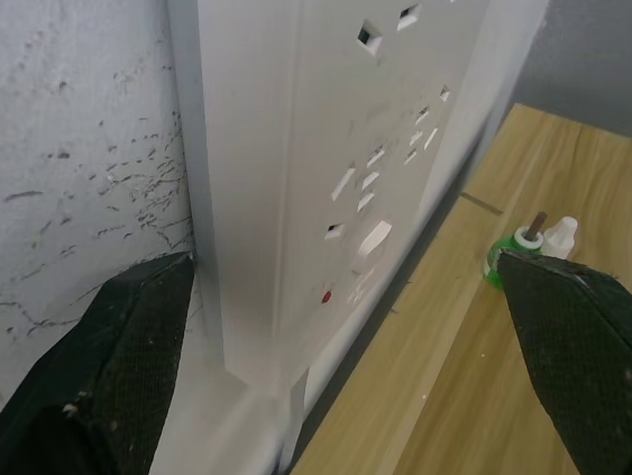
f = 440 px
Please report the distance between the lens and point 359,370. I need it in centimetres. 34.2cm
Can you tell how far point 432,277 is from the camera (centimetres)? 39.8cm
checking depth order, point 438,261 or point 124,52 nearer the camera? Point 124,52
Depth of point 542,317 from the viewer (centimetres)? 8.4cm
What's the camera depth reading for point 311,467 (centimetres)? 29.7cm
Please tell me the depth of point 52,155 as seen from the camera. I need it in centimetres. 7.1cm
